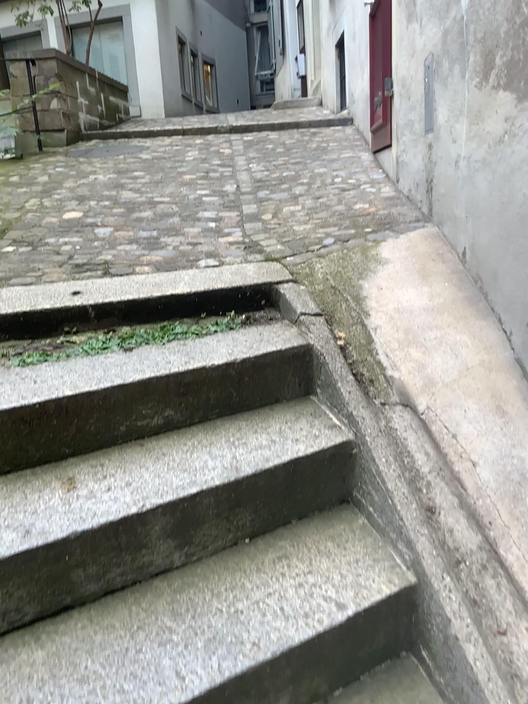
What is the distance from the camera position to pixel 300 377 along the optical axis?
180 cm

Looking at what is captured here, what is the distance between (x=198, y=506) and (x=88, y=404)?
393 millimetres

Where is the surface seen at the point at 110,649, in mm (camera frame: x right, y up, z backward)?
(-285, -568, -1089)

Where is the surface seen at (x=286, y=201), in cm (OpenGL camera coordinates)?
(13, 79, -320)

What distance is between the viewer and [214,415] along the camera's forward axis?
5.43 ft

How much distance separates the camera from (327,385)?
1.71 m

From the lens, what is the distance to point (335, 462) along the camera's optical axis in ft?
4.98

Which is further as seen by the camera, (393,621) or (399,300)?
(399,300)

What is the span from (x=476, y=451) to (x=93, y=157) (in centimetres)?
435

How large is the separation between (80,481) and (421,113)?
2303 mm

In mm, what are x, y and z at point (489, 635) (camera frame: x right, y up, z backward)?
(456, -585, -1176)

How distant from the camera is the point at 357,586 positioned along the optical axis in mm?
1230

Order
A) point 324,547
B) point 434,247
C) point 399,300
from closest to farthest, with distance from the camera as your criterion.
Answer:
1. point 324,547
2. point 399,300
3. point 434,247

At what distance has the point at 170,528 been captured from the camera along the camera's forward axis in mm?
1306

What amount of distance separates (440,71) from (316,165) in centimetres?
172

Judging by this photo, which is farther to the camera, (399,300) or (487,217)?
(399,300)

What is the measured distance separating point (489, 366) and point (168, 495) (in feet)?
2.98

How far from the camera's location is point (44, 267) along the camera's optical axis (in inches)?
94.1

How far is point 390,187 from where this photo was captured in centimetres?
330

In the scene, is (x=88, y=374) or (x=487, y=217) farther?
(x=487, y=217)

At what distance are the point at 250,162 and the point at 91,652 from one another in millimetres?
3718

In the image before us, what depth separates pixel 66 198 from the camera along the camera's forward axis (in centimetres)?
356

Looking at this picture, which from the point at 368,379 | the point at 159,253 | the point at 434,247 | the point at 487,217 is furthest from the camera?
the point at 159,253
